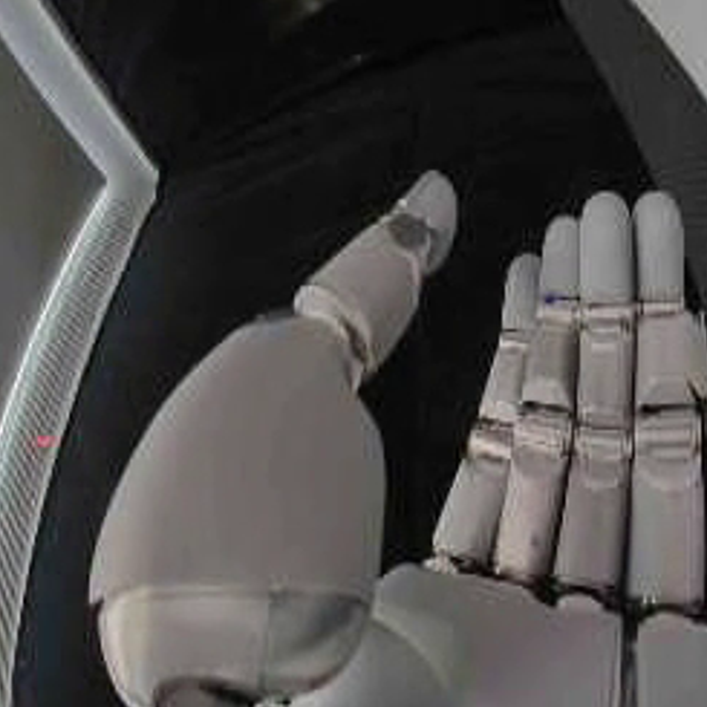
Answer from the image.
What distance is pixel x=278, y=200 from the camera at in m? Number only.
1.34

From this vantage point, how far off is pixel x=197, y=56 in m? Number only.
1.44

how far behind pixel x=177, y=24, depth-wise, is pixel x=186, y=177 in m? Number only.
0.61

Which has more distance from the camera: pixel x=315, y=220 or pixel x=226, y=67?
pixel x=226, y=67

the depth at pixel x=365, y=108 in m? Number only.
1.28

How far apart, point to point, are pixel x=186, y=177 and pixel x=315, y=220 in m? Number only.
1.15

